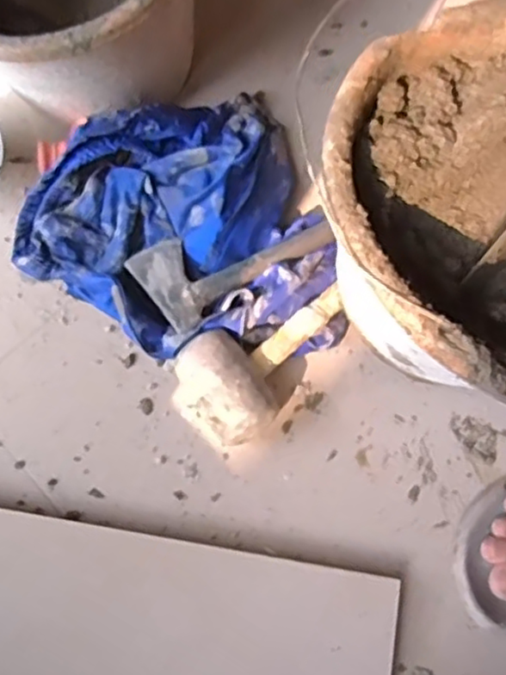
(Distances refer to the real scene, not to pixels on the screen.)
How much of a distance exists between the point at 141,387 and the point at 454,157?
32.8 cm

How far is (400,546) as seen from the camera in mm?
549

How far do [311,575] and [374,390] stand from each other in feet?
0.548

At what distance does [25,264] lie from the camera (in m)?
0.611

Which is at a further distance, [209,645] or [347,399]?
[347,399]

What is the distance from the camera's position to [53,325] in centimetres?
61.5

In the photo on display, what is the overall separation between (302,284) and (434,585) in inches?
10.92

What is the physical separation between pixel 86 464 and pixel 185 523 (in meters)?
0.101

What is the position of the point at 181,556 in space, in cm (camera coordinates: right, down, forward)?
(-5.7, 17.2, 52.4)

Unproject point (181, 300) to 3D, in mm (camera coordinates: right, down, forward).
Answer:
(-64, -33, 584)

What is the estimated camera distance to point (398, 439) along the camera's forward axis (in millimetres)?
575

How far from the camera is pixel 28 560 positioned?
52.8 cm

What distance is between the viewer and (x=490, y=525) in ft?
1.751

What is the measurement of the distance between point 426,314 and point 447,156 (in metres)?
0.128

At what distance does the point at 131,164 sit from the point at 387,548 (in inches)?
15.94

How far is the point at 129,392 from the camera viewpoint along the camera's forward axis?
0.596 meters

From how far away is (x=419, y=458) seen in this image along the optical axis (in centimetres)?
56.9

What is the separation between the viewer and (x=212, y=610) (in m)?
0.514

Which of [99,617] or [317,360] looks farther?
[317,360]

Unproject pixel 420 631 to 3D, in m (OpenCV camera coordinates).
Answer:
(0.134, 0.234, 0.530)
